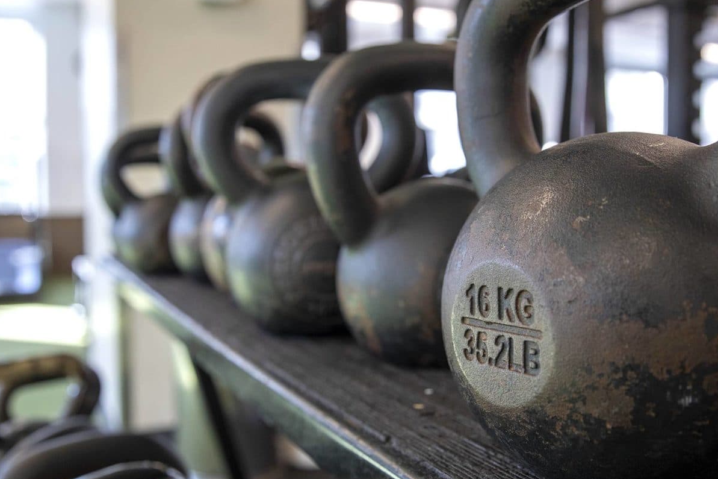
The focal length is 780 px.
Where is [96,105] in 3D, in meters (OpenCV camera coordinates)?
(-1.09, -0.56, 3.27)

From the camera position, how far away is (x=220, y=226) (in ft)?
3.39

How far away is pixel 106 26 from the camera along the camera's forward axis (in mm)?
2788

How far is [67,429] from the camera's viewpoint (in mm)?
1430

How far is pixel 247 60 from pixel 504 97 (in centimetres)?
242

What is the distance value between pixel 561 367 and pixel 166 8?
259cm

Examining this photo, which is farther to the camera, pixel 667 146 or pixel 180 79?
pixel 180 79

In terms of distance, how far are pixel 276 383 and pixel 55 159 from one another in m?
8.76

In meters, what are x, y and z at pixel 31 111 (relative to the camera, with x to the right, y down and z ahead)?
(-3.64, -1.42, 8.79)

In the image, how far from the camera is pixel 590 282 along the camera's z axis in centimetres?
35

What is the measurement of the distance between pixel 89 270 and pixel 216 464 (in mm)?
1564

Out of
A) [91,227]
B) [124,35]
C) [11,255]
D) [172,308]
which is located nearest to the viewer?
[172,308]

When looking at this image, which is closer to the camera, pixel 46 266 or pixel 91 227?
pixel 91 227

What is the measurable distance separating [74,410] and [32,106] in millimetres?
7983

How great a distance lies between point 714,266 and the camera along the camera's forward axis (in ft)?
1.13

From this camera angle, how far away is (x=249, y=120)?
1310 millimetres

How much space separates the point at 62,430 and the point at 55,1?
7997 mm

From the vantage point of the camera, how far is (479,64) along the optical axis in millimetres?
466

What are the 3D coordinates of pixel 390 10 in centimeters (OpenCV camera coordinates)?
(33, -242, 825)

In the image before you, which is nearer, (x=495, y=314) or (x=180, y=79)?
(x=495, y=314)

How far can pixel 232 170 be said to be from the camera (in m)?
0.91

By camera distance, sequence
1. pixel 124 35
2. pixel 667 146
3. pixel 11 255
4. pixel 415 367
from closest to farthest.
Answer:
pixel 667 146
pixel 415 367
pixel 124 35
pixel 11 255

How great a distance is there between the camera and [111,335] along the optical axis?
288 centimetres
